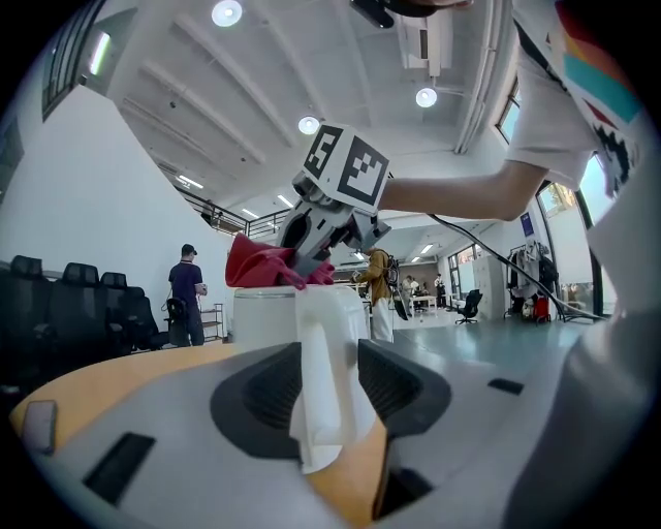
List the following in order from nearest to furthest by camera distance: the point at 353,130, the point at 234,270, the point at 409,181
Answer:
the point at 353,130 → the point at 234,270 → the point at 409,181

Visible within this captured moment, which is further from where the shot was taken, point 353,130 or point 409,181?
point 409,181

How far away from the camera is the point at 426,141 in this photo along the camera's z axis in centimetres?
334.5

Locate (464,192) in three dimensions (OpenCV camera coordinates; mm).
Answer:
(193, -104, 174)

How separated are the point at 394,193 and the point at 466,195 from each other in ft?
0.365

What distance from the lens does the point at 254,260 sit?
0.143 metres

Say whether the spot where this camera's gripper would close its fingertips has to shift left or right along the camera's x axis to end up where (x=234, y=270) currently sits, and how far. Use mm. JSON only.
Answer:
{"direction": "left", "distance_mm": 106}

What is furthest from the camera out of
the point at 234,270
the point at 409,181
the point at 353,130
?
the point at 409,181

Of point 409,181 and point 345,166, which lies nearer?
point 345,166

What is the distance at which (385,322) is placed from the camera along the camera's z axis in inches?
63.98

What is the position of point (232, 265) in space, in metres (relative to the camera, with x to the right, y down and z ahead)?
(-0.101, 0.000, 0.147)

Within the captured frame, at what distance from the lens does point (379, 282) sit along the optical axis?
5.620 ft

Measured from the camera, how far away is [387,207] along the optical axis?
0.696 feet

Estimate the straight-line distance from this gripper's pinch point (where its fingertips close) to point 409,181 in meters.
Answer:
0.219

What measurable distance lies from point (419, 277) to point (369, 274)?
4.849m

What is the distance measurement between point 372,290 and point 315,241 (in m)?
1.698

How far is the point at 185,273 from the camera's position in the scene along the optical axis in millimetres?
1419

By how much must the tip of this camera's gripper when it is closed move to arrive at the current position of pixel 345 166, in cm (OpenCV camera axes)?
(0.4, -13.4, 0.7)

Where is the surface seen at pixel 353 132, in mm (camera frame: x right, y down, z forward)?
(19, -110, 107)

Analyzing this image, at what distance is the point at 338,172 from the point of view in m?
0.117

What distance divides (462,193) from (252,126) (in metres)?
5.613

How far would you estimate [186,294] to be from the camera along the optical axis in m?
1.374

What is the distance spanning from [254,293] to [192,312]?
205.6 centimetres

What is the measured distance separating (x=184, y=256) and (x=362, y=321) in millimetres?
2314

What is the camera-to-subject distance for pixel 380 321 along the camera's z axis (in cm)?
164.0
